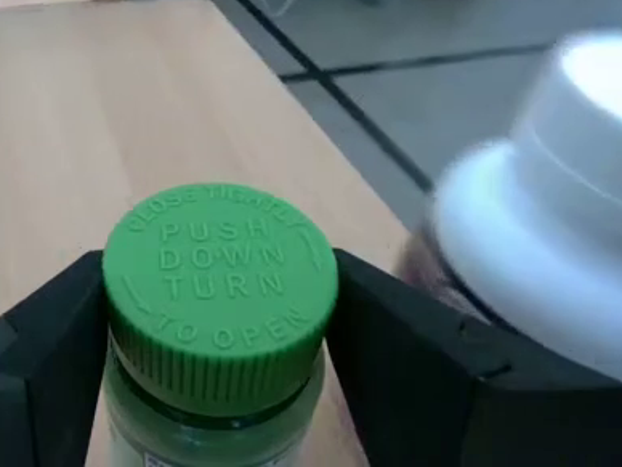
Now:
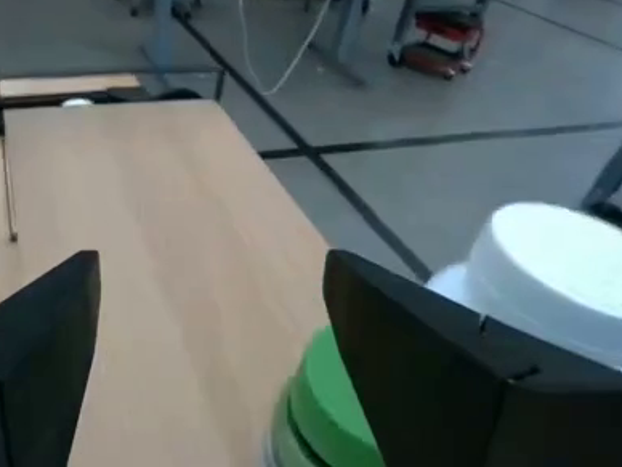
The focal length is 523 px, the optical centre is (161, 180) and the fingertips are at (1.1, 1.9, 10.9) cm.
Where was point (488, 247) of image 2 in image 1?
[554, 97]
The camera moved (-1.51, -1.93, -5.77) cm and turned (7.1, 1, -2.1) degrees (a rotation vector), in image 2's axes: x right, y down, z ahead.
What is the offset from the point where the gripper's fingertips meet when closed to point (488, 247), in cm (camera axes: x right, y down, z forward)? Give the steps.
Match in image 1: (554, 97)
Lens distortion: small
Without the rotation = (554, 97) rotated by (-7.1, -1, 2.1) degrees = (538, 177)
Disparity in y = 177 - 247 = -70 px
Pixels from centre = 177 - 180 = -3 px
Depth = (focal length * move down - pixels from centre * move ahead) / disparity = (523 * (-1.93) - (-3) * (-5.77)) / (-70) = (-1009.39 - 17.31) / (-70) = -1026.7 / (-70) = 14.7 cm
Right of the camera = (x - centre x) * depth / focal length = (488 - 161) * 14.7 / 523 = 9.2 cm
Down from the camera = (y - centre y) * depth / focal length = (247 - 180) * 14.7 / 523 = 1.9 cm
From the fingertips = (right, down, depth) - fingertips = (9.2, 1.9, 14.7) - (1.1, 1.9, 10.9) = (8.1, 0.0, 3.8) cm
Would the fingertips close on that exact spot? no
